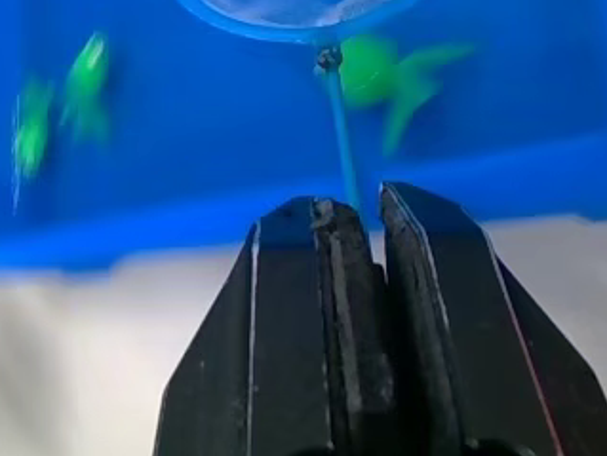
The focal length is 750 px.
closest to lens, the surface at column 103, row 90 or the surface at column 273, row 266 = surface at column 273, row 266
viewer distance to the surface at column 537, row 339 (cm) = 6.6
the surface at column 132, row 101 vs the surface at column 400, row 92 depth delta (cm) = 9.2
distance camera to the surface at column 470, row 282 (cm) = 6.8
the surface at column 362, row 316 camera range (cm) = 6.9
the surface at column 362, row 316 distance from the surface at column 132, row 101 (cm) = 22.2
